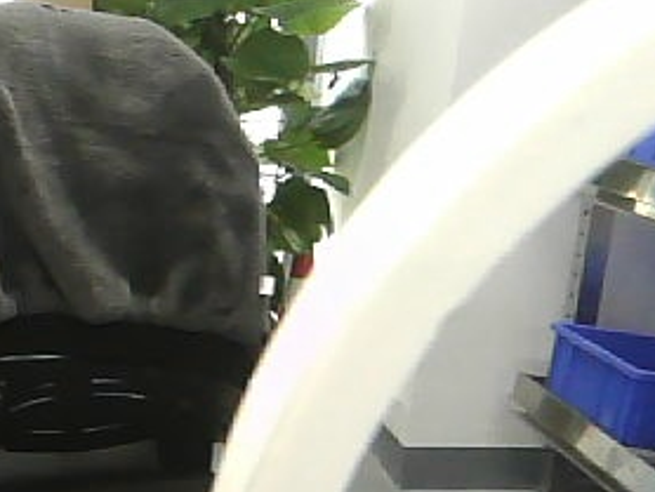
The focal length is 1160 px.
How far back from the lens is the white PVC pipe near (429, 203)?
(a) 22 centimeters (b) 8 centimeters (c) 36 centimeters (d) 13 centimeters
(b)
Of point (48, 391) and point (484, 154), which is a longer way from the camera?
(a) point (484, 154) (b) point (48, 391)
(b)
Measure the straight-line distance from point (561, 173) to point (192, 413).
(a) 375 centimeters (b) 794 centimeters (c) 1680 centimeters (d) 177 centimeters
(d)
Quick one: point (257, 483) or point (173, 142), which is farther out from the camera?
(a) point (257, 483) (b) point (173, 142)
(b)
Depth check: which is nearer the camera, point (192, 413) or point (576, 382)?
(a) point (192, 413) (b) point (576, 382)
(a)
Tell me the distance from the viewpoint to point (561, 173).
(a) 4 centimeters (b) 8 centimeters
(b)
